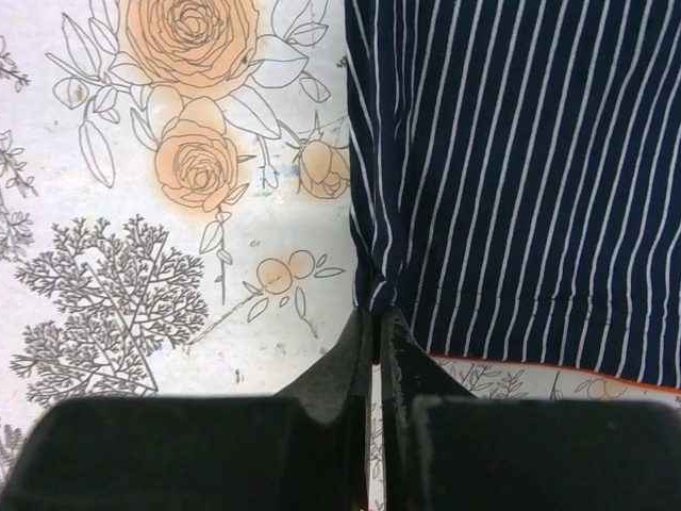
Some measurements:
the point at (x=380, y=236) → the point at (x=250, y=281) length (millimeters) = 47
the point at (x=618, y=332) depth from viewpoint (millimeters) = 158
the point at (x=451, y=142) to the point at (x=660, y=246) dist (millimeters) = 84
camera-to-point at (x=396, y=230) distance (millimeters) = 150
